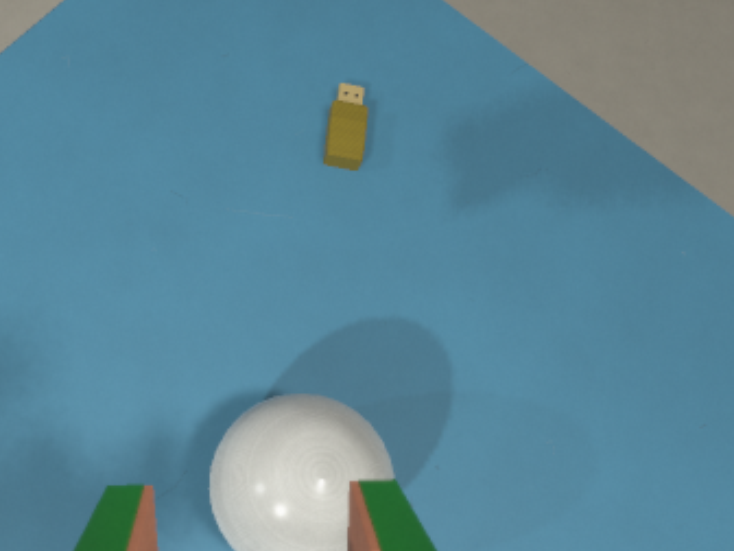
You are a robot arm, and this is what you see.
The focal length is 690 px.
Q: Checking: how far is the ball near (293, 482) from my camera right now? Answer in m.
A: 0.210m.
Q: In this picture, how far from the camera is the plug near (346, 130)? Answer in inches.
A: 13.3in.
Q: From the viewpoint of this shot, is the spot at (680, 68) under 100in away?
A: Yes.
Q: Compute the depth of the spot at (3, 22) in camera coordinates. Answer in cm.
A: 125.0cm.
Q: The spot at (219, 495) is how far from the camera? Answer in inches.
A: 8.7in.
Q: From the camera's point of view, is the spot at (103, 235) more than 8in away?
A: Yes.
